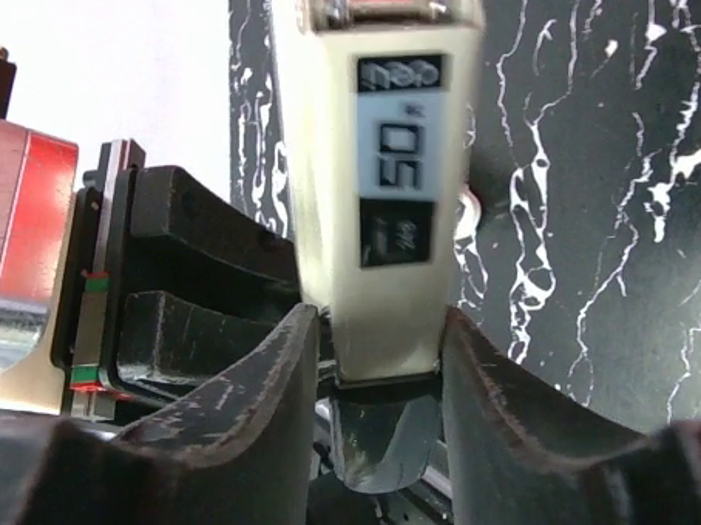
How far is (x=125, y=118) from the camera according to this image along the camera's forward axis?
588 mm

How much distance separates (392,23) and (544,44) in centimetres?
24.1

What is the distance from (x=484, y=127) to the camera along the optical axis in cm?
33.8

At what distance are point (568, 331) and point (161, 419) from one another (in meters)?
0.268

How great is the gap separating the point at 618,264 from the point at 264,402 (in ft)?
0.784

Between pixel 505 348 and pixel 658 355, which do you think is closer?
pixel 658 355

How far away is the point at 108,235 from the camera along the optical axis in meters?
0.165

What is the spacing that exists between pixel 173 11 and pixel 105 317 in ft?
1.654

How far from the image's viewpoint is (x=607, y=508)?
0.157 feet

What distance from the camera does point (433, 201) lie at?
10.8 centimetres

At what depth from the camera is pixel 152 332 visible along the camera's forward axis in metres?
0.151

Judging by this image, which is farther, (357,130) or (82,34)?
(82,34)

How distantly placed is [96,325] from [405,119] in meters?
0.100

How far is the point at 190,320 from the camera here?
0.161 metres

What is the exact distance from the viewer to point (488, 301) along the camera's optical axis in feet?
1.165

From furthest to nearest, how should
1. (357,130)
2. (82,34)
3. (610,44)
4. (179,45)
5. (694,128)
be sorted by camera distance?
(179,45) → (82,34) → (610,44) → (694,128) → (357,130)

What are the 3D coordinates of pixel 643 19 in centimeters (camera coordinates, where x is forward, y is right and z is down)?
(25.4, 12.9, -10.7)

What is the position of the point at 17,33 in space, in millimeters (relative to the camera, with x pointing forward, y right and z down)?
(524, -283, -195)

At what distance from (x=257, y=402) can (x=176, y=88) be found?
570 mm

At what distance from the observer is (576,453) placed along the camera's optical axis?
0.062m

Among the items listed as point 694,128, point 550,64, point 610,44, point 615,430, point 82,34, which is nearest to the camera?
point 615,430

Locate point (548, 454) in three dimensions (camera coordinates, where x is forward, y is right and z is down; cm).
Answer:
(6.1, 2.0, 2.0)

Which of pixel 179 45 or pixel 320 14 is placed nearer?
pixel 320 14
